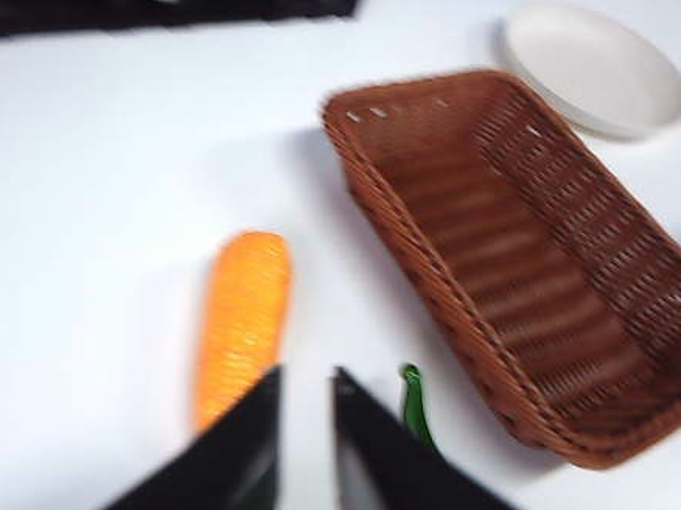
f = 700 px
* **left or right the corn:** left
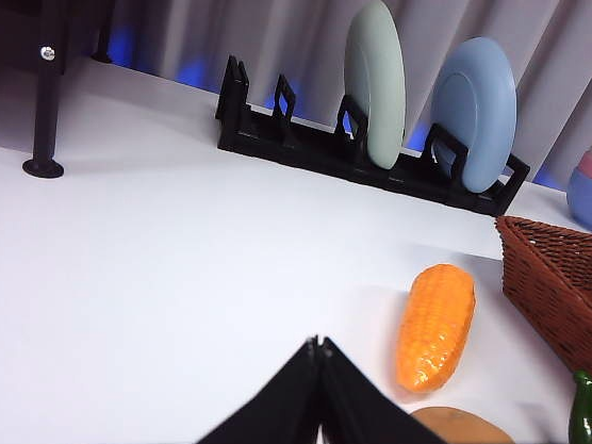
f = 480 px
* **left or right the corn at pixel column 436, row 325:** right
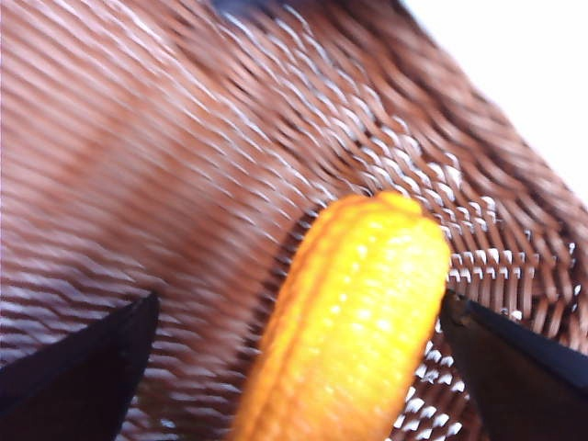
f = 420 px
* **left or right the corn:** right
